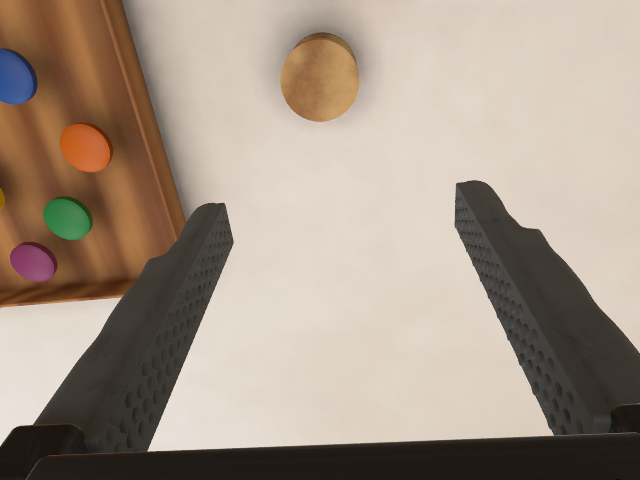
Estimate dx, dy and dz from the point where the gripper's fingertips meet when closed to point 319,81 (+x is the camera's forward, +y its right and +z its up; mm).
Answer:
(161, -8, 102)

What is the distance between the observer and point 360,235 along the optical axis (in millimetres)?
450

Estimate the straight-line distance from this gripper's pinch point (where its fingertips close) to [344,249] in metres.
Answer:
0.292

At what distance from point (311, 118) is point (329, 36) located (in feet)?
0.231

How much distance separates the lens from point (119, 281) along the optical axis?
1.558ft

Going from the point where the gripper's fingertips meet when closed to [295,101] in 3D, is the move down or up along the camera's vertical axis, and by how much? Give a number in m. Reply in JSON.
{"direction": "up", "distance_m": 0.090}

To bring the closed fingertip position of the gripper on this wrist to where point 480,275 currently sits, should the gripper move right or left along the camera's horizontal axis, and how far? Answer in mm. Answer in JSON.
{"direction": "right", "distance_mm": 39}

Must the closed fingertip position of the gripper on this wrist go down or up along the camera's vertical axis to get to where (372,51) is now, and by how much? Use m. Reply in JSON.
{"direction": "up", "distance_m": 0.140}

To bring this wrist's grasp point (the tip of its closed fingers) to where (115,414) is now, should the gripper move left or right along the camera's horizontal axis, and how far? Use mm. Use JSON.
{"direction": "left", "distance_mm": 45}

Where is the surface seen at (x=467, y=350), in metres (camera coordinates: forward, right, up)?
(0.514, 0.162, -0.122)

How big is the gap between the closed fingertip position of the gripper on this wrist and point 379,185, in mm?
264

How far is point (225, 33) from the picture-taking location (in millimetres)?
368

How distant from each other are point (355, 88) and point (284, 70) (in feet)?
0.169

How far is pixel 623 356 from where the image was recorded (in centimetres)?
8.2

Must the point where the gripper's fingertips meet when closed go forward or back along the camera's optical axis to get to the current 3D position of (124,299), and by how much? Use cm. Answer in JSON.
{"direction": "back", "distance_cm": 5.1}

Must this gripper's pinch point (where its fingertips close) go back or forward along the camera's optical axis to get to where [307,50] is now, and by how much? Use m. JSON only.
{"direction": "forward", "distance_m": 0.152}

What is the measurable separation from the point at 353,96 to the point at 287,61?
52 mm

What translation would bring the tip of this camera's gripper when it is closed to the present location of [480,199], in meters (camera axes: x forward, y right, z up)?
(-0.023, 0.043, 0.003)

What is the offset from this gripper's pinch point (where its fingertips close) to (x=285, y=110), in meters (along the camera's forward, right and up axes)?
(0.228, -0.036, 0.100)

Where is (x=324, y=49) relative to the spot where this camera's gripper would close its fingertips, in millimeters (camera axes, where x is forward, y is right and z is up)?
(151, -4, 121)
